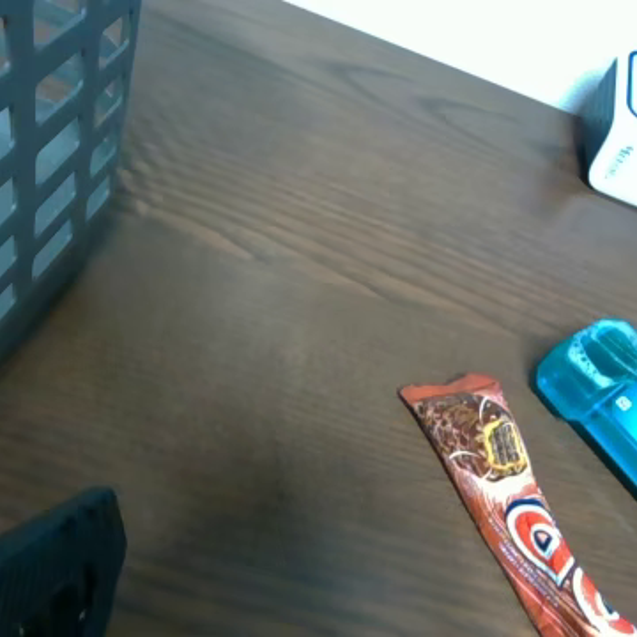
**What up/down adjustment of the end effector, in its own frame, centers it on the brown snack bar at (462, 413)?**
8.4 cm down.

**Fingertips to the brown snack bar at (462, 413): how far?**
17.5 cm.

